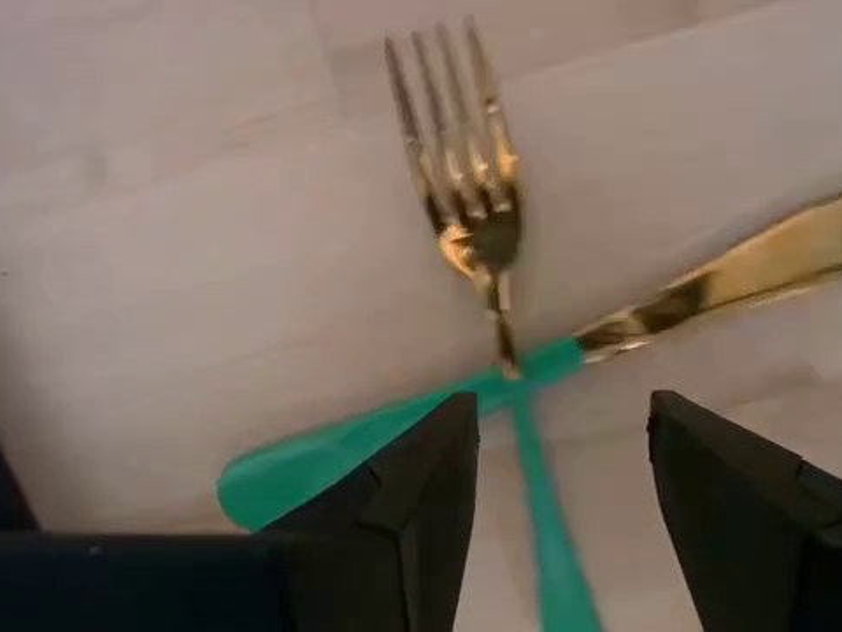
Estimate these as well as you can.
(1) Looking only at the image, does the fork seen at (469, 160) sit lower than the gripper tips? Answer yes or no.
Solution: no
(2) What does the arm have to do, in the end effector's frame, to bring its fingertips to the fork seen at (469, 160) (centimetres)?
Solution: 1.9 centimetres left; 4.5 centimetres up; 4.5 centimetres forward
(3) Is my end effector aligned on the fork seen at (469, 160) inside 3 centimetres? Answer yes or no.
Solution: no
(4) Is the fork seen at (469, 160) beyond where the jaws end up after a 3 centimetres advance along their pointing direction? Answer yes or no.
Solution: yes
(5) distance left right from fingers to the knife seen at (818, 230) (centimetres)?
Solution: 6.8 centimetres right
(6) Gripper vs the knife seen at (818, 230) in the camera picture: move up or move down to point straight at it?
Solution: up
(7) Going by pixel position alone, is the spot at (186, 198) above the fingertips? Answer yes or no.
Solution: yes
